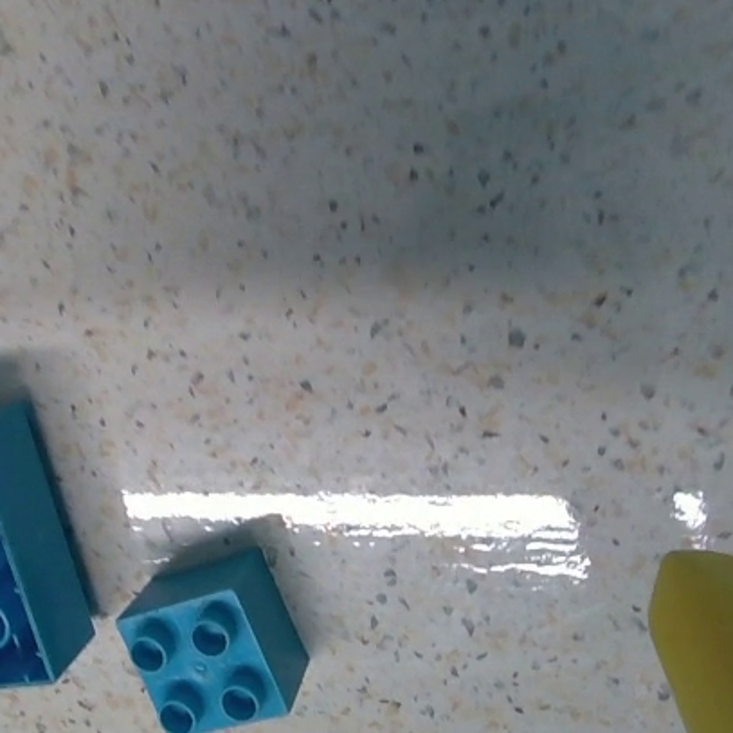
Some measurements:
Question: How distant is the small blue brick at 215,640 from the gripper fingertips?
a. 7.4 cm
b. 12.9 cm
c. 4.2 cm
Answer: a

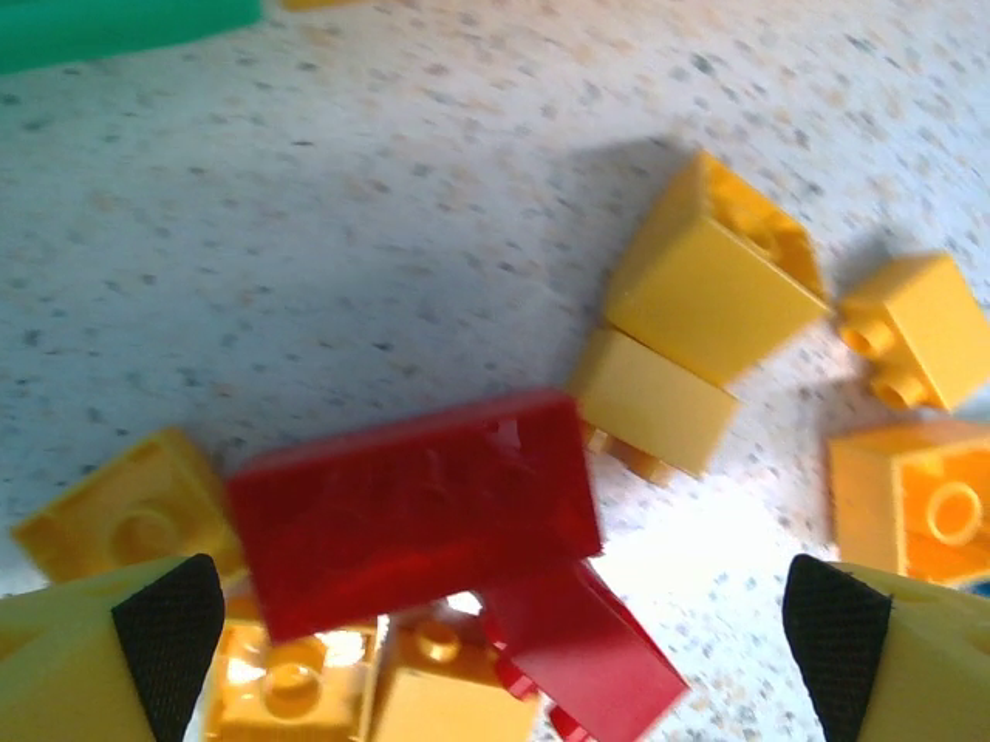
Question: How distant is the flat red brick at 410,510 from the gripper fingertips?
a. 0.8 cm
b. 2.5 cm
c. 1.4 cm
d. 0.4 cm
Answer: b

